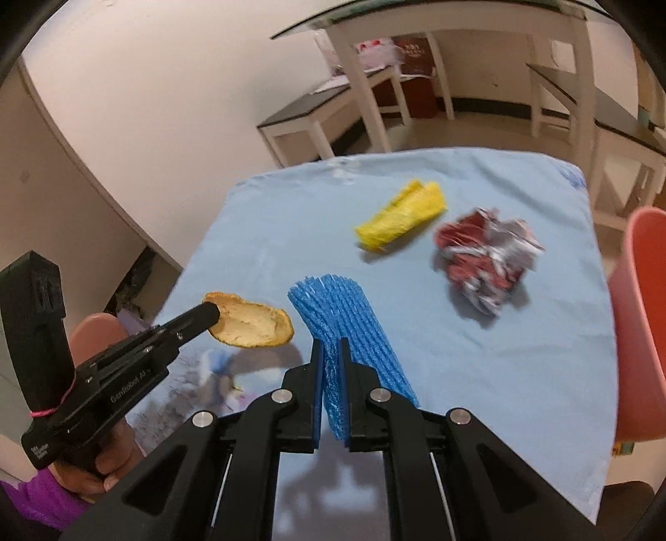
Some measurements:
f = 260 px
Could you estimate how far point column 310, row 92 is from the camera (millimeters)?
About 1036 millimeters.
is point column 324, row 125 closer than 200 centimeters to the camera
Yes
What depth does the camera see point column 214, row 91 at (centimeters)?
Somewhere near 71.6 centimeters.
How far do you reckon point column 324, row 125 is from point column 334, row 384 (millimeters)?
My estimate is 1480 millimeters.
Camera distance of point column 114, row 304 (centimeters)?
It's roughly 145.2 centimeters from the lens.
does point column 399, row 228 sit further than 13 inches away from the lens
No
